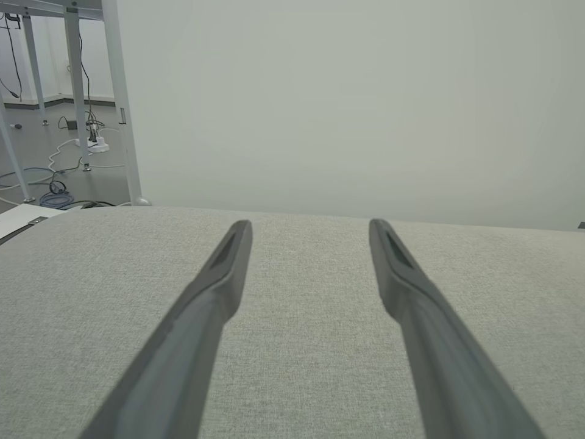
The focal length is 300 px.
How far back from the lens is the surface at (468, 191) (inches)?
around 27 inches
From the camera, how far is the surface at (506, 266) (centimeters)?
around 39 centimeters
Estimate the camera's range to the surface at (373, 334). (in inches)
around 11 inches
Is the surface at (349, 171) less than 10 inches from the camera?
no
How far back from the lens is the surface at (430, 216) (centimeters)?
around 72 centimeters
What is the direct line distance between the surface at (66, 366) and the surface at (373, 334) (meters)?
around 0.25 meters
